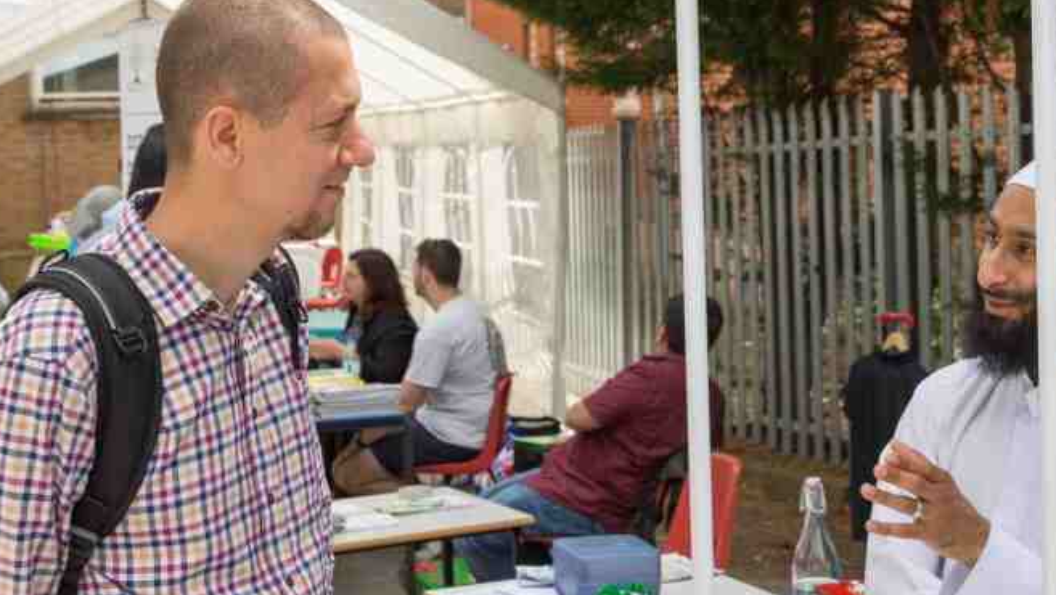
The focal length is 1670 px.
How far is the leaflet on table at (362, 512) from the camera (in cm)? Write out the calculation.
Endpoints: (331, 515), (391, 514)
Real size ≈ 21.3 cm
Apparent size = √((391 − 331)² + (515 − 514)²) = 60 px
Depth = focal length × real size ÷ apparent size = 1670 × 21.3 ÷ 60 = 592.9 cm
